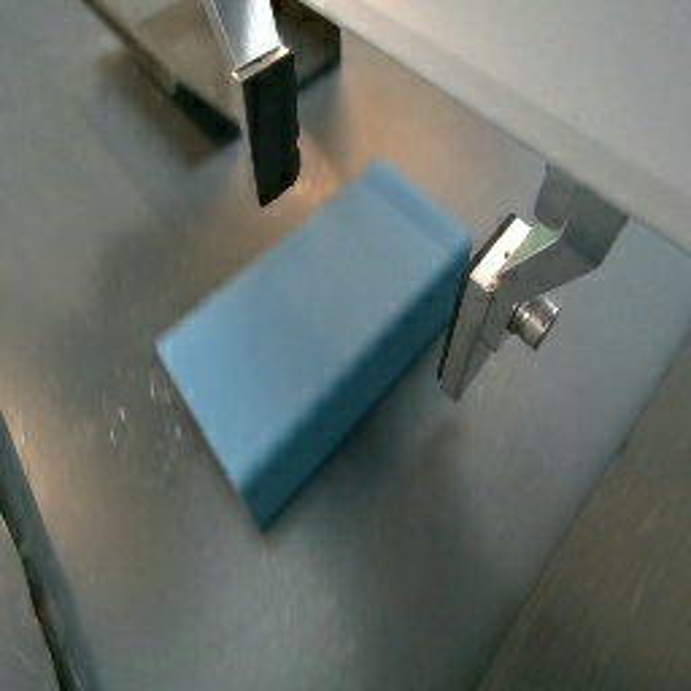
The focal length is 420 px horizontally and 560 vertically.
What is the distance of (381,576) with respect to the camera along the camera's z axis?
0.427ft

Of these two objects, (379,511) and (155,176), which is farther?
(155,176)

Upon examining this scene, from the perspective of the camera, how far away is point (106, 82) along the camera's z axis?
0.26 meters

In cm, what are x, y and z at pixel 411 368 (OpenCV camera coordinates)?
(2.8, 0.7, 16.1)

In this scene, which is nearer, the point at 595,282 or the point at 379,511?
the point at 379,511

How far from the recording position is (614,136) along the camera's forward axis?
61 mm

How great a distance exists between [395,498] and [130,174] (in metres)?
0.18

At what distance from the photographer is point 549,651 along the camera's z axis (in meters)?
0.10

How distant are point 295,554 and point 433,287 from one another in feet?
0.26

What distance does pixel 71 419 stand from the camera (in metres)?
0.16

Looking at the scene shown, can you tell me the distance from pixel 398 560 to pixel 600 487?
0.215 ft

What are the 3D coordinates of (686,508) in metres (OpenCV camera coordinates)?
(0.091, 0.032, 0.109)

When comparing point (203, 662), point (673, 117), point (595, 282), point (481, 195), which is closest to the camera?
point (673, 117)

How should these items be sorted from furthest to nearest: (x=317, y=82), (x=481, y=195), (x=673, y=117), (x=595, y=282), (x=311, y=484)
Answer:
(x=317, y=82) → (x=481, y=195) → (x=595, y=282) → (x=311, y=484) → (x=673, y=117)

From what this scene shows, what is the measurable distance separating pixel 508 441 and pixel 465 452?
16mm

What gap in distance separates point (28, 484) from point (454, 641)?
15.0cm

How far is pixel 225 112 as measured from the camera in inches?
8.62

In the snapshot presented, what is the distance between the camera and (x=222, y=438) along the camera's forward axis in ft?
0.39

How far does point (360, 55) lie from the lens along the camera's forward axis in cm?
25.7

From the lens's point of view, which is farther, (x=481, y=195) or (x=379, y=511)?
(x=481, y=195)

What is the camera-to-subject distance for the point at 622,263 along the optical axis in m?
0.18

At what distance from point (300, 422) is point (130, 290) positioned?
0.11 m

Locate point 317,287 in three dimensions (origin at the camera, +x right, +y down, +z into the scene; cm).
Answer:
(-0.7, -1.4, 14.1)
